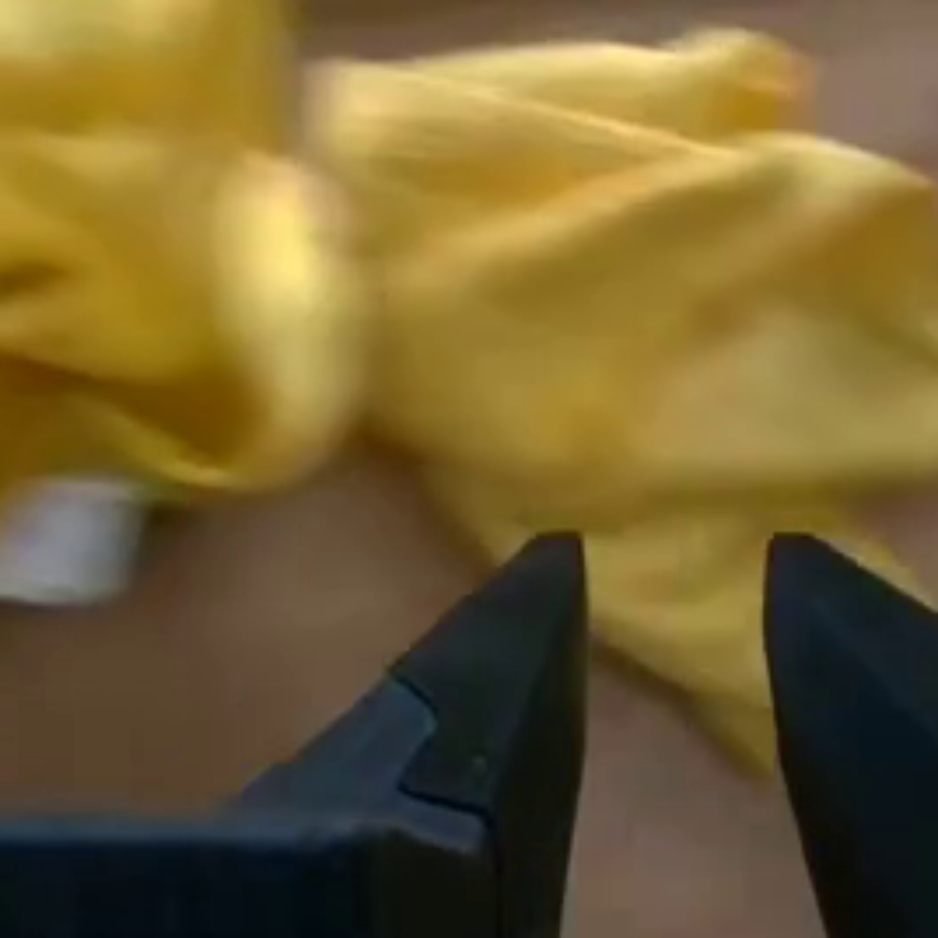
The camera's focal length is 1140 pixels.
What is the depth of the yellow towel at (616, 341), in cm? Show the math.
Actual size ≈ 14.3 cm
Opposite edges: (457, 514), (806, 137)
Size in the image = √((806 - 457)² + (514 - 137)²) = 514 px
Distance = focal length × actual size / size in the image = 1140 × 14.3 / 514 = 31.7 cm
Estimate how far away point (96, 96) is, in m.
0.190
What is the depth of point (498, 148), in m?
0.301
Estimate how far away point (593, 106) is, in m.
0.317
